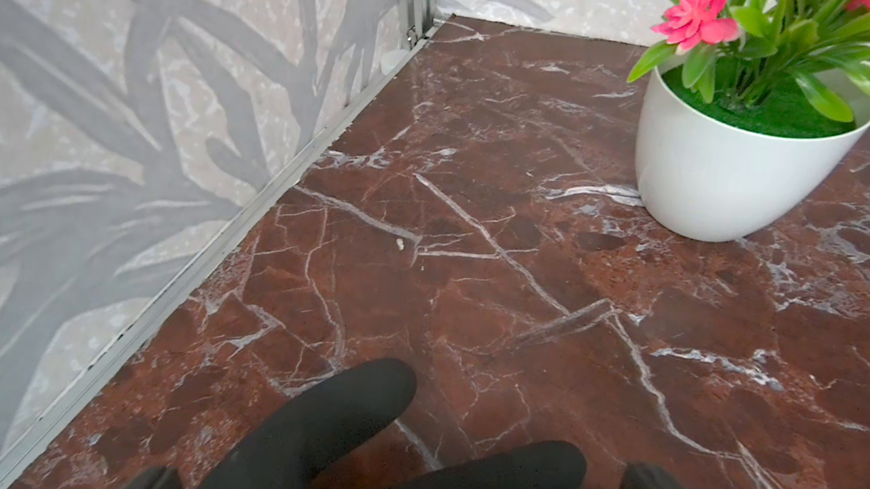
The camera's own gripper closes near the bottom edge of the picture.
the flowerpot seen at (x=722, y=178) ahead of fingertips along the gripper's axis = 15 cm
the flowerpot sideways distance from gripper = 16 cm to the right
